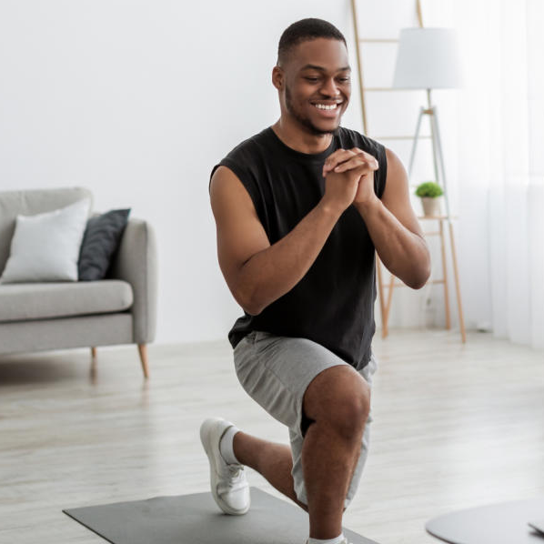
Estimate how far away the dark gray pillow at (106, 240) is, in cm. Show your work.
Opposite edges: (111, 210), (89, 281)
Physical span ≈ 32.8 cm
Span in pixels = sqrt((111 - 89)^2 + (281 - 210)^2) = 74 px
Focal length ≈ 1330 px
Distance from the camera = focal length * physical span / span in pixels = 1330 * 32.8 / 74 = 589.5 cm
